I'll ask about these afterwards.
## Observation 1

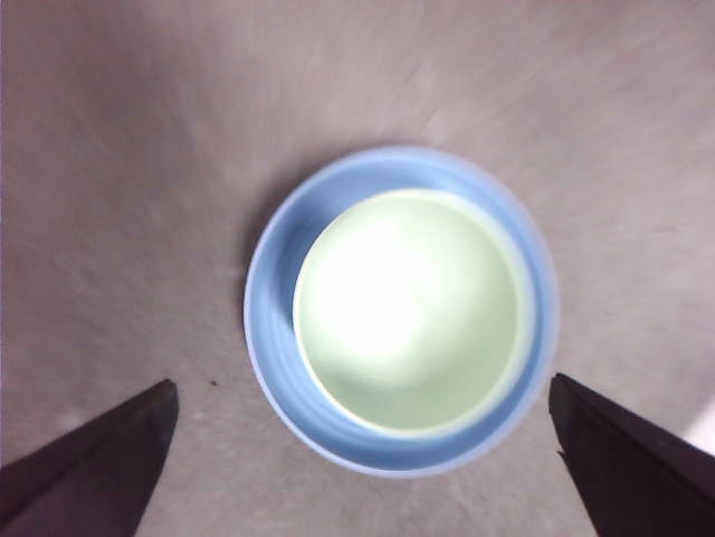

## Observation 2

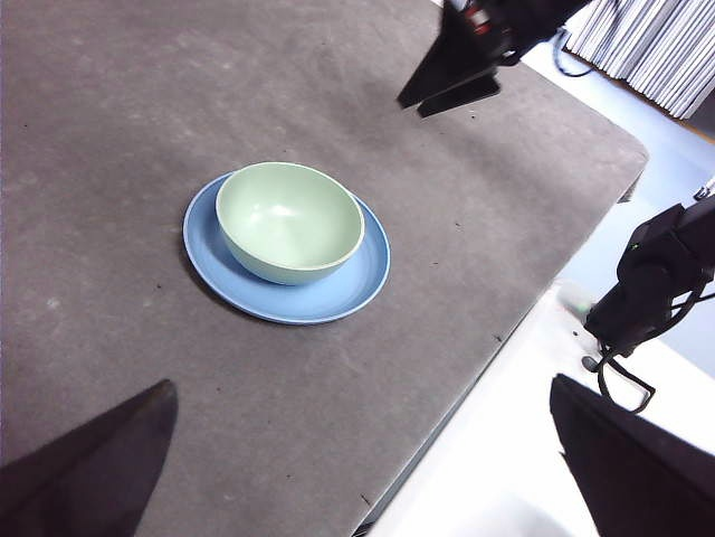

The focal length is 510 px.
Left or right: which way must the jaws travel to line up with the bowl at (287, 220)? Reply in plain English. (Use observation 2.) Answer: Going by the photo, left.
